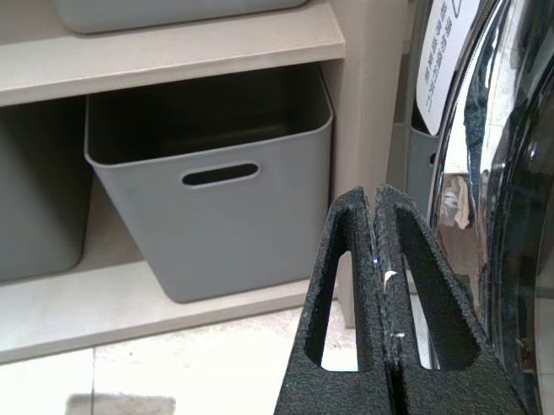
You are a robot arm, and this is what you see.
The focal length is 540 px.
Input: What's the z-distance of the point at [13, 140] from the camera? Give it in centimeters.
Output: 65.2
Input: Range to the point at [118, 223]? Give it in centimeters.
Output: 87.2
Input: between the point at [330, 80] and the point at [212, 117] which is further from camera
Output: point at [212, 117]
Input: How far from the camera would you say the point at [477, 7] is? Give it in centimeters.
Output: 22.3
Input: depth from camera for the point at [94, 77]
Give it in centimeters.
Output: 47.9
